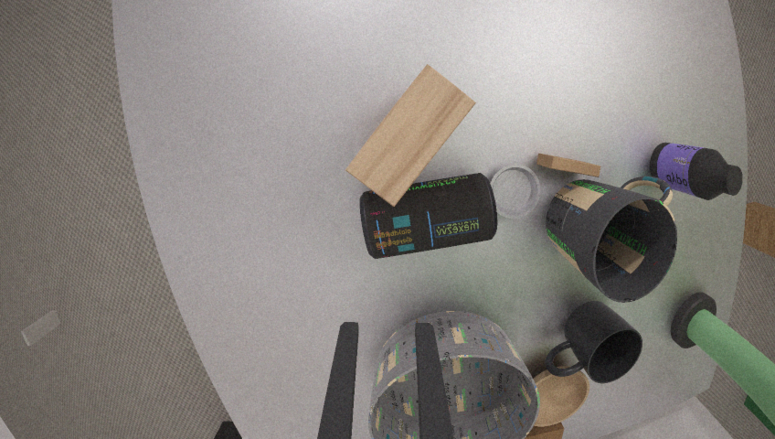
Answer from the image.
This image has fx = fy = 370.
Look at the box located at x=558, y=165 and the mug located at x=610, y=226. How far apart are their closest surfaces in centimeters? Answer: 0.7
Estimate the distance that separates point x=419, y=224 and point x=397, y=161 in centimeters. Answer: 10.5
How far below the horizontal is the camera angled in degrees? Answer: 75
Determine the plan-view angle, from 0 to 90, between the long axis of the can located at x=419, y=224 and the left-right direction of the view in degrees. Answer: 10
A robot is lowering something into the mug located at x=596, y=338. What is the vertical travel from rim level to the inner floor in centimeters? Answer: 7.1
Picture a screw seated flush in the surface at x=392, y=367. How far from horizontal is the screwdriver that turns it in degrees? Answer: 2
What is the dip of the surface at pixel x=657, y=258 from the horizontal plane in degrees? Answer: 89
